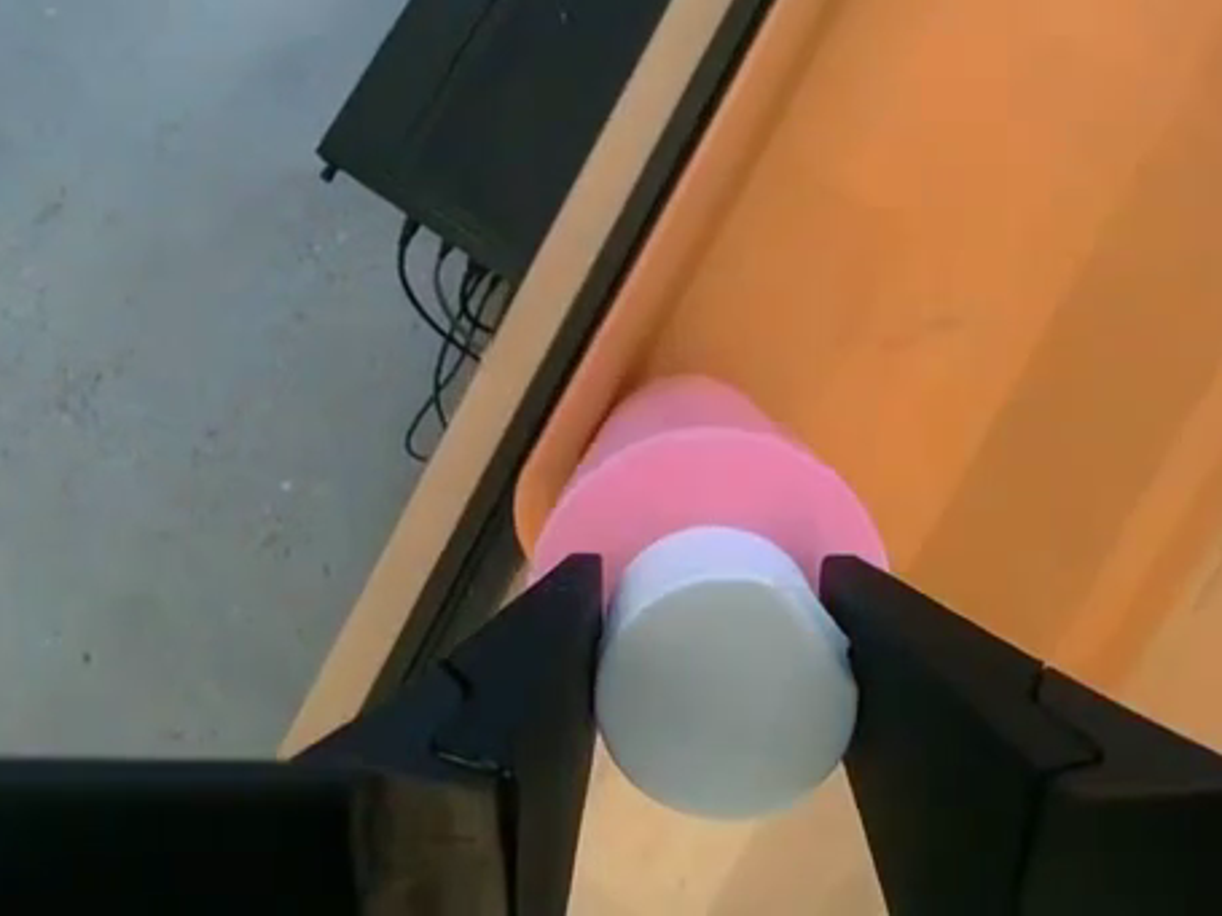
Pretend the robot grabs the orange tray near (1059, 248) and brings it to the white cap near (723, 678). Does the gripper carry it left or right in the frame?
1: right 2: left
2
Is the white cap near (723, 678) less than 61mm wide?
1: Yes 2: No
1
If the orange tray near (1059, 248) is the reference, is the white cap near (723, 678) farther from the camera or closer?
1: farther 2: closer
2
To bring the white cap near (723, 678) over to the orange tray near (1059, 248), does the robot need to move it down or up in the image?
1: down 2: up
2
